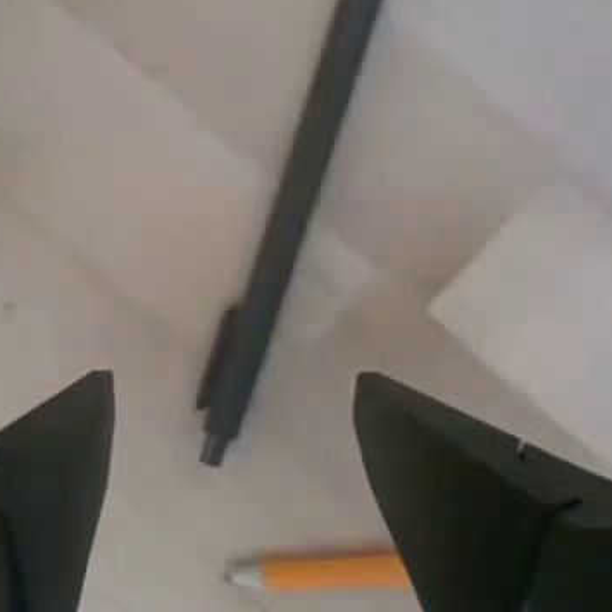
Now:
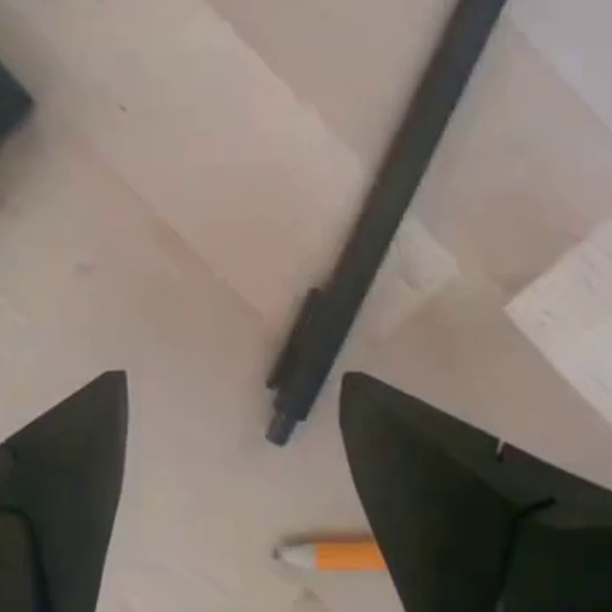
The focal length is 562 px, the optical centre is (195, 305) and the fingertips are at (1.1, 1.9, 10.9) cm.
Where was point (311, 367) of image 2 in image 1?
[236, 385]
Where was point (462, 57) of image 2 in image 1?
[350, 49]
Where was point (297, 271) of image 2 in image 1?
[213, 289]
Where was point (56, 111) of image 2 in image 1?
out of view
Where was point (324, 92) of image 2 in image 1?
[220, 104]
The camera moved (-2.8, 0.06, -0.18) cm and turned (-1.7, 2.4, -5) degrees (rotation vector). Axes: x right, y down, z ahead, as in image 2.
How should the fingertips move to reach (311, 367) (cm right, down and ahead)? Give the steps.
Match in image 1: (236, 385)
Lens distortion: small
Without the rotation = (236, 385) rotated by (1.7, -2.4, 5) degrees = (206, 370)
Shift in x = 206 − 311 = -105 px
Pixels from centre = 206 − 195 = 11 px
Depth = (focal length × move right − pixels from centre × move ahead) / shift = (562 × (-2.8) − 11 × (-0.18)) / (-105) = (-1573.6 − (-1.98)) / (-105) = -1571.62 / (-105) = 15.0 cm
Right of the camera = (x − centre x) × depth / focal length = (311 − 195) × 15.0 / 562 = 3.1 cm
Down from the camera = (y − centre y) × depth / focal length = (367 − 305) × 15.0 / 562 = 1.7 cm
Offset = (right, down, depth) − fingertips = (3.1, 1.7, 15.0) − (1.1, 1.9, 10.9) = (2.0, -0.2, 4.1) cm
Between the fingers? no
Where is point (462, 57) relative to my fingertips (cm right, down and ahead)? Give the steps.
Match in image 1: (350, 49)
Lens distortion: small
Without the rotation = (350, 49) rotated by (1.7, -2.4, 5) degrees = (349, 45)
Shift in x = 349 − 462 = -113 px
Pixels from centre = 349 − 195 = 154 px
Depth = (focal length × move right − pixels from centre × move ahead) / shift = (562 × (-2.8) − 154 × (-0.18)) / (-113) = (-1573.6 − (-27.72)) / (-113) = -1545.88 / (-113) = 13.7 cm
Right of the camera = (x − centre x) × depth / focal length = (462 − 195) × 13.7 / 562 = 6.5 cm
Down from the camera = (y − centre y) × depth / focal length = (57 − 305) × 13.7 / 562 = -6.0 cm
Offset = (right, down, depth) − fingertips = (6.5, -6.0, 13.7) − (1.1, 1.9, 10.9) = (5.4, -7.9, 2.8) cm
Between the fingers? no
